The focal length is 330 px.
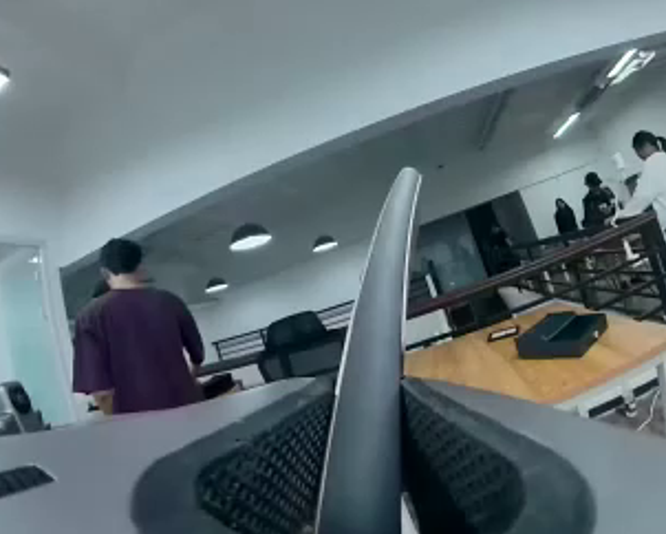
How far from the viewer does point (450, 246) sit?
25.487 feet

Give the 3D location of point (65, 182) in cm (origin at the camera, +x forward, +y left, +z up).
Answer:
(297.2, 284.3, 78.9)

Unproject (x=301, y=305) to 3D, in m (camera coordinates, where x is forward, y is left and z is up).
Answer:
(8.028, 0.762, -0.927)

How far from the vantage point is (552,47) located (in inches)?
70.11

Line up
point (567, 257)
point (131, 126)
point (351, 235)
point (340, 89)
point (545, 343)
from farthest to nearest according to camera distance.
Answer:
point (351, 235), point (131, 126), point (340, 89), point (567, 257), point (545, 343)

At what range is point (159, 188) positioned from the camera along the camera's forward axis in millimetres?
2613

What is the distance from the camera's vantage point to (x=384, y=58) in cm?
212.5

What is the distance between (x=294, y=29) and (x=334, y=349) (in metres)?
2.448

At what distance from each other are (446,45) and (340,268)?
604.9cm

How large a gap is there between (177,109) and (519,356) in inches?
119.07

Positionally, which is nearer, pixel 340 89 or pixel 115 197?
pixel 340 89

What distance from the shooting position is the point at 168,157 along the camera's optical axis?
102.07 inches

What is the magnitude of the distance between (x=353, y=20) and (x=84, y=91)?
2.895 metres

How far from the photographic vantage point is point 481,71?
1935 mm

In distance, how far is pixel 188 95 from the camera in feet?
8.332

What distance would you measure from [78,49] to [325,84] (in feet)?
8.989

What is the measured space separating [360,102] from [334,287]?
5918 millimetres

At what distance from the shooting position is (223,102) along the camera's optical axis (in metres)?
2.450

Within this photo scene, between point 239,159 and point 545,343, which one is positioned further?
point 239,159

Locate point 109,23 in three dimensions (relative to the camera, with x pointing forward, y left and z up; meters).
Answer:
(2.406, 2.244, 2.241)

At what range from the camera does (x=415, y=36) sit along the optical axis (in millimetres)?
2071

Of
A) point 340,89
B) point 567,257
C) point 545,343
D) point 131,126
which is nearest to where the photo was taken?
point 545,343

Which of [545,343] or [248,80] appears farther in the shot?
[248,80]
